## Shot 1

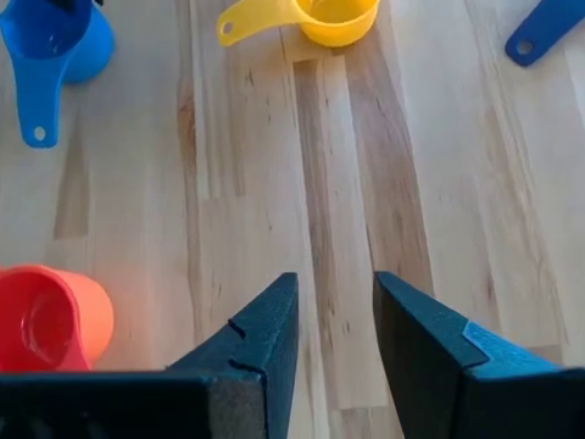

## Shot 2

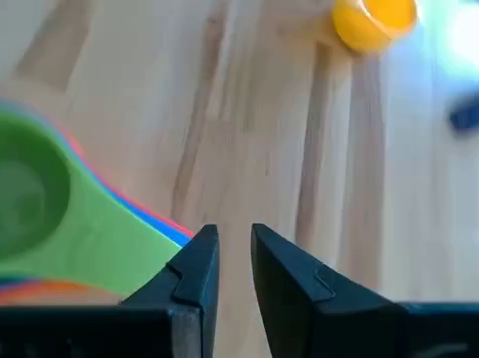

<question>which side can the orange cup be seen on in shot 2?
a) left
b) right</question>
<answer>b) right</answer>
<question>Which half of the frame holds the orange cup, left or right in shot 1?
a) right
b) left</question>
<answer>b) left</answer>
